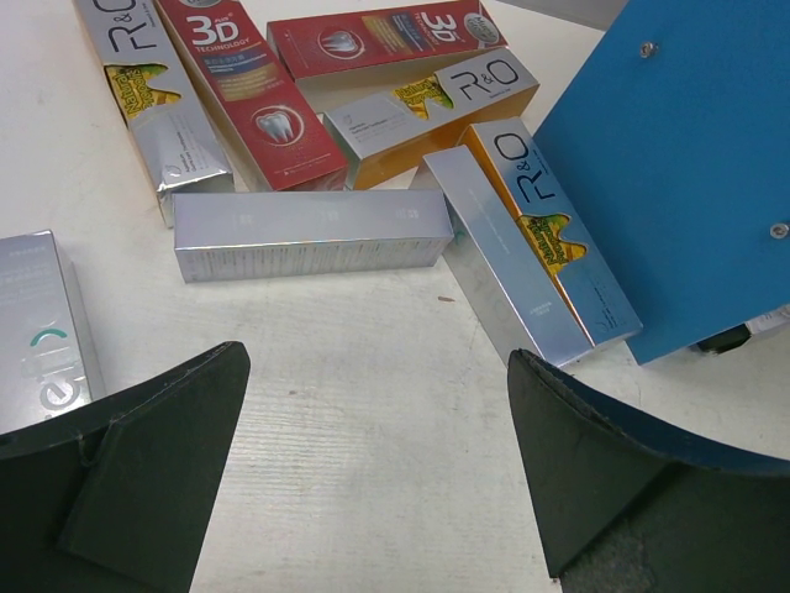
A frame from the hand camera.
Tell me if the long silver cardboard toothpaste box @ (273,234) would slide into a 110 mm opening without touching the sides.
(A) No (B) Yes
(B)
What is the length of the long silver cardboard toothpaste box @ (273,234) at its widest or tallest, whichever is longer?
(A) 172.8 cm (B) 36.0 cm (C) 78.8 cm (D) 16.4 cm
(D)
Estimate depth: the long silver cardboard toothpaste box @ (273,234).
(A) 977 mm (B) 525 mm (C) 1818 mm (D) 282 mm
(D)
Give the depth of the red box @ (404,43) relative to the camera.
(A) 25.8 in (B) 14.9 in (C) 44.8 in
(B)
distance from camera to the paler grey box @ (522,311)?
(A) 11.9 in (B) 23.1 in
(A)
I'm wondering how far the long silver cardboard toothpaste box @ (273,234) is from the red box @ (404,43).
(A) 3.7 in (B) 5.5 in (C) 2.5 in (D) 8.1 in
(D)
